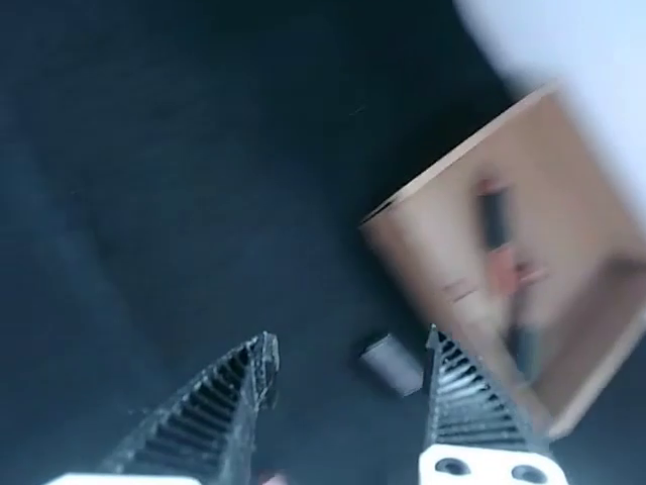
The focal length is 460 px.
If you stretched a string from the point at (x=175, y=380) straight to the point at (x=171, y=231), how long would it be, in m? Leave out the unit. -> 0.076
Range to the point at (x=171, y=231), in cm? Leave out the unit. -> 24.5
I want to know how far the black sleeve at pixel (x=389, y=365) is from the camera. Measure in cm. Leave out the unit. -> 27.0
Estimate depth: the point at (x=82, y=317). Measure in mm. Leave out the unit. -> 223
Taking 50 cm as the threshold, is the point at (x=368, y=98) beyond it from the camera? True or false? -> false
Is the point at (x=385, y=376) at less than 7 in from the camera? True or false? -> false
